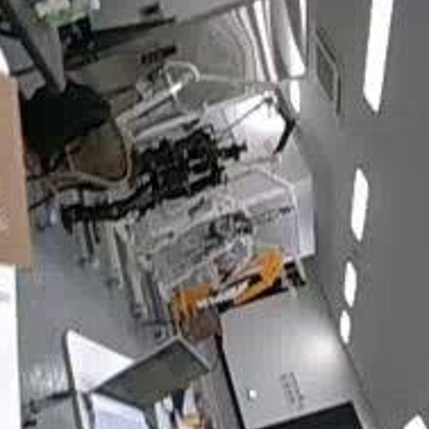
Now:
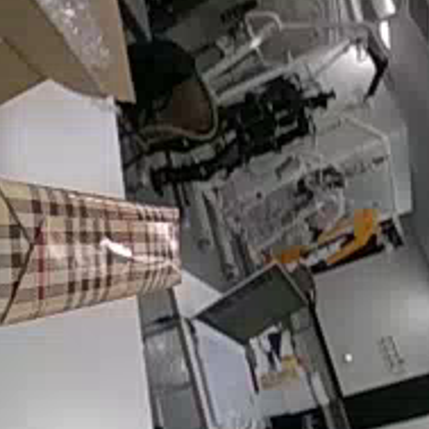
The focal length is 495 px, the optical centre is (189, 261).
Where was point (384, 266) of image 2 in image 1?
[288, 305]
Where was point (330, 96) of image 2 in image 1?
[242, 149]
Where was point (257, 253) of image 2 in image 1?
[167, 290]
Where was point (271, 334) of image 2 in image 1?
[174, 393]
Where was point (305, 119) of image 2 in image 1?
[217, 168]
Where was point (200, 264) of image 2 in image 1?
[108, 302]
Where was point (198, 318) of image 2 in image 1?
[97, 392]
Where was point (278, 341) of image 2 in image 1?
[181, 399]
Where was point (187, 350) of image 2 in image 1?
out of view
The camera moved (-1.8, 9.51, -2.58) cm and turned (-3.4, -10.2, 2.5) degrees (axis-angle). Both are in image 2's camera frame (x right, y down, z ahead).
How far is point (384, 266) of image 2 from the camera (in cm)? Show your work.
Same point in image 1: (288, 305)
Lens distortion: small
Corrected for the turn = (288, 305) rotated by (3.4, 10.2, -2.5) degrees = (385, 270)
Disparity in y = 270 - 266 = 4 px, too small to triangulate
Estimated depth: about 1027.8 cm
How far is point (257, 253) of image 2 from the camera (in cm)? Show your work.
Same point in image 1: (167, 290)
Lens distortion: small
Corrected for the turn = (167, 290) rotated by (3.4, 10.2, -2.5) degrees = (256, 260)
Disparity in y = 260 - 253 = 7 px, too small to triangulate
Estimated depth: about 599.5 cm
